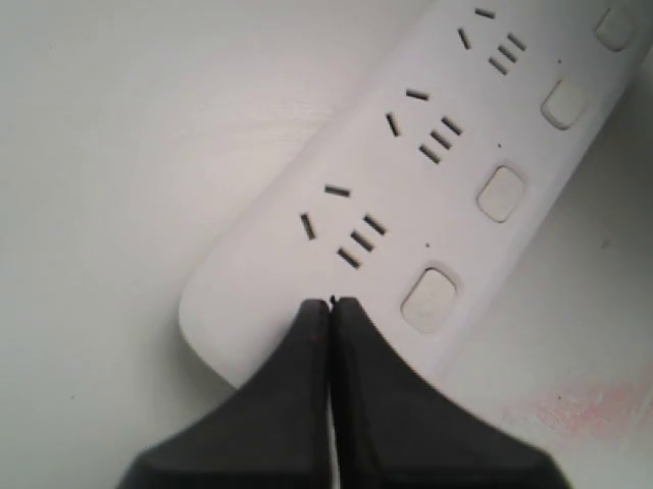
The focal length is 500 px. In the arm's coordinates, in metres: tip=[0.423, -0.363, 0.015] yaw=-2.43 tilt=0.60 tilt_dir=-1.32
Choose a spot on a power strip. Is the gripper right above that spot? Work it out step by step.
Power strip: pixel (411, 206)
Going straight down, the gripper lands at: (293, 344)
Offset right in the image ≈ 0.031 m
Offset up in the image ≈ 0.042 m
Image right, in the arm's axes = (cos(yaw), sin(yaw)) = (cos(-2.43), sin(-2.43)) = (-0.757, -0.653)
Image up, in the arm's axes = (-sin(yaw), cos(yaw)) = (0.653, -0.757)
Move = offset right * image right + offset up * image up = 0.031 * (-0.757, -0.653) + 0.042 * (0.653, -0.757) = (0.004, -0.052) m
Goal = tip + move = (0.423, -0.363) + (0.004, -0.052) = (0.427, -0.415) m
Length of the move = sqrt(0.004^2 + (-0.052)^2) = 0.052 m
Lined up (within 0.02 m)? 0.052 >= 0.02, so no
